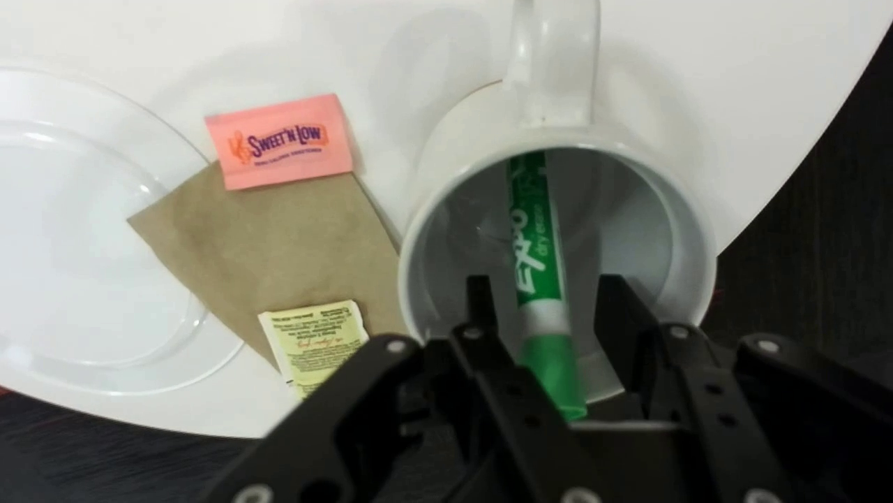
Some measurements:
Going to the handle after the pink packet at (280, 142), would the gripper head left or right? right
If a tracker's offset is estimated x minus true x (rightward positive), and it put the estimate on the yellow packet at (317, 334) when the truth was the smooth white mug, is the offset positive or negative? negative
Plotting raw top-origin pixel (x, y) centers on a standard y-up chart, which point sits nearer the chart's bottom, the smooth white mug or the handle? the handle
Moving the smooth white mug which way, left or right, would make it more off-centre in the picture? right
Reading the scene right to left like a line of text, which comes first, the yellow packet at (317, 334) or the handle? the handle
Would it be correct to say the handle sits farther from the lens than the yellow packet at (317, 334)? no
